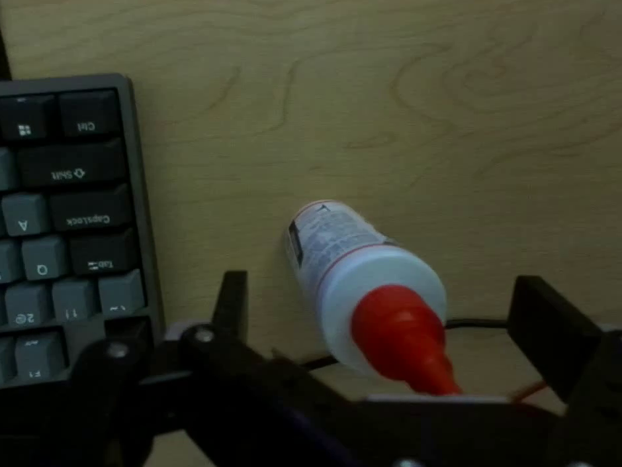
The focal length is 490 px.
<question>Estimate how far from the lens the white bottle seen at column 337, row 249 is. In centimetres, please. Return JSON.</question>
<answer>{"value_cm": 17.2}</answer>
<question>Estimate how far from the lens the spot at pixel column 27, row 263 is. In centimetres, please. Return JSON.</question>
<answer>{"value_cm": 20.3}</answer>
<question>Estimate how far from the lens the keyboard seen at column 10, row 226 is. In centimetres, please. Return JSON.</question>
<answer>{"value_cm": 20.0}</answer>
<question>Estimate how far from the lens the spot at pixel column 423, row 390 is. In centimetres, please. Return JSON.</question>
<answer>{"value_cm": 12.7}</answer>
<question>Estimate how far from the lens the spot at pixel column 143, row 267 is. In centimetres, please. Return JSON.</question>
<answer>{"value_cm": 22.0}</answer>
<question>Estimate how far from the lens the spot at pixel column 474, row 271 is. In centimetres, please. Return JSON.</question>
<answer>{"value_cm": 27.3}</answer>
